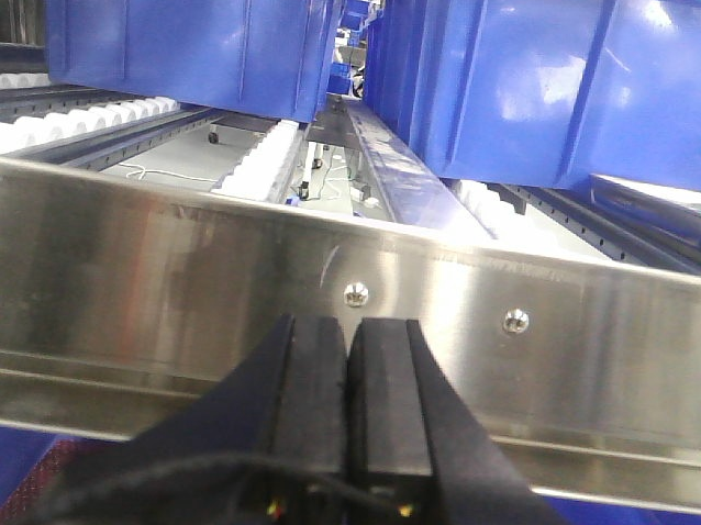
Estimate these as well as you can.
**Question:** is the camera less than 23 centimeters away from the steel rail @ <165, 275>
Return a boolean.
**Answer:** true

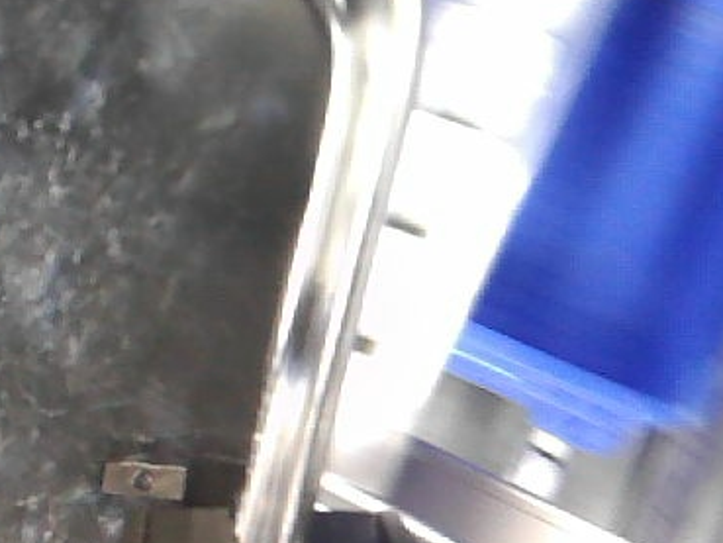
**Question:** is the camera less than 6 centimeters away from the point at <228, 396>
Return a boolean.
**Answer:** false

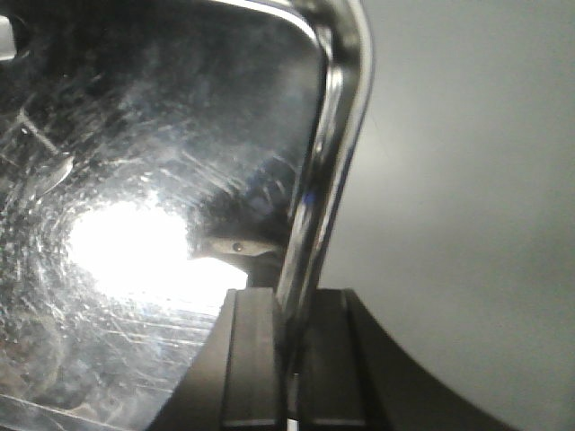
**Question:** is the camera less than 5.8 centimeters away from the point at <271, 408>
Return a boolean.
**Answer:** false

